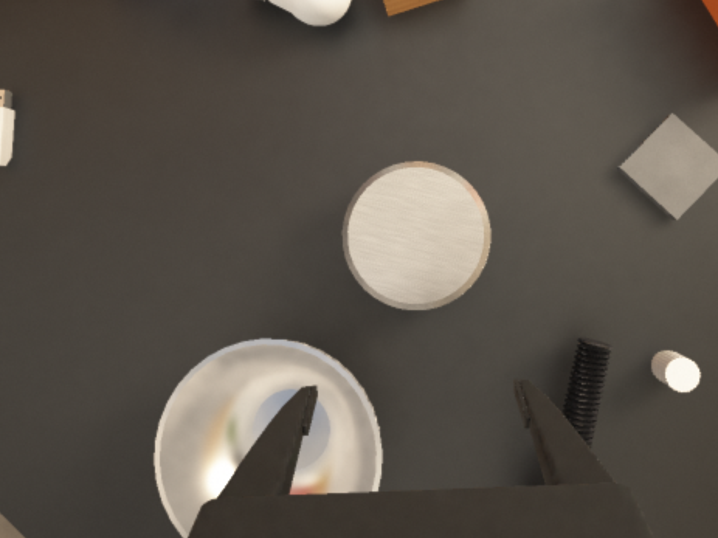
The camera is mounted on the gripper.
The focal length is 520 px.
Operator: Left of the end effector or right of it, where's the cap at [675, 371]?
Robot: right
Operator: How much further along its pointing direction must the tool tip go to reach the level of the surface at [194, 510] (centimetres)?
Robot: 7.6
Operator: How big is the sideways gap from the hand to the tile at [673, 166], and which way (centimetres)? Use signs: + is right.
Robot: 15.8
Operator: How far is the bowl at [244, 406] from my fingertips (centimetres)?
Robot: 19.2
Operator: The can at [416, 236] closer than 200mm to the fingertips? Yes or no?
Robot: Yes.
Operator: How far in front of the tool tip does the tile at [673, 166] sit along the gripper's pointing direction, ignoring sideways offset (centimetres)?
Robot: 15.5
